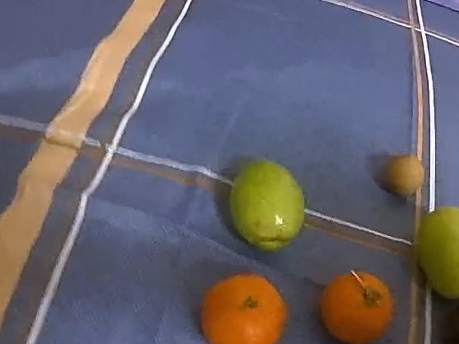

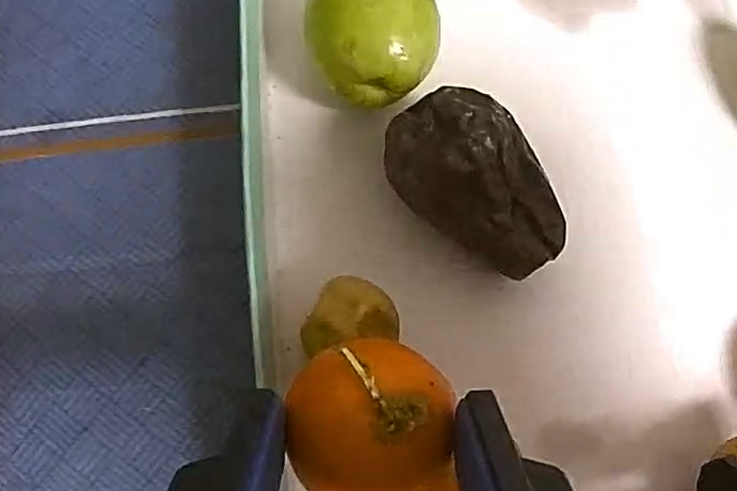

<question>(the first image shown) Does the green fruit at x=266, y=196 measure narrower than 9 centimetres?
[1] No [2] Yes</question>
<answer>2</answer>
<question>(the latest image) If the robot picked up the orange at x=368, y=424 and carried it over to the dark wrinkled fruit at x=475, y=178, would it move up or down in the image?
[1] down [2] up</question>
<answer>2</answer>
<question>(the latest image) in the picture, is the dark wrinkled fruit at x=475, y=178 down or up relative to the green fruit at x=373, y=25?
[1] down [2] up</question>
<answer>1</answer>
